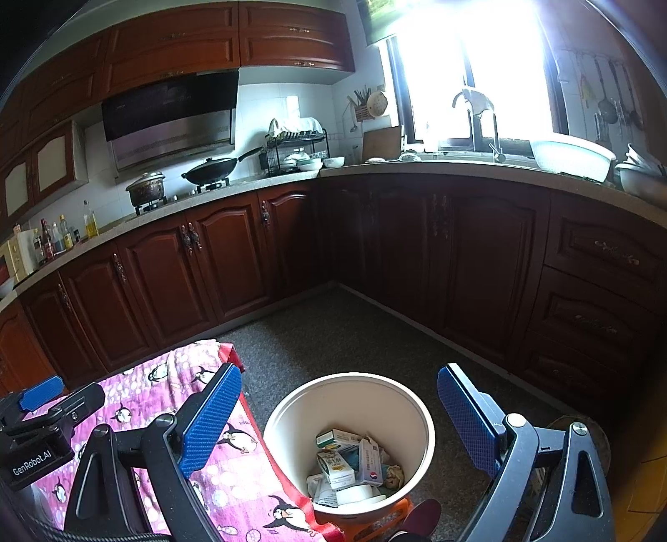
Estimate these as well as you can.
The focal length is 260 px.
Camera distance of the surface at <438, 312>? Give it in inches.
About 42.4 inches.
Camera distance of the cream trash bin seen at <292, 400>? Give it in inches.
About 16.9 inches.
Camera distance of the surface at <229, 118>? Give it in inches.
About 52.5 inches.
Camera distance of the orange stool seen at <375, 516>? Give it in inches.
About 10.0 inches.
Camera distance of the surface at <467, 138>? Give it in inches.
About 45.0 inches.
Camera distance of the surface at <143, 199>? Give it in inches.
About 41.7 inches.
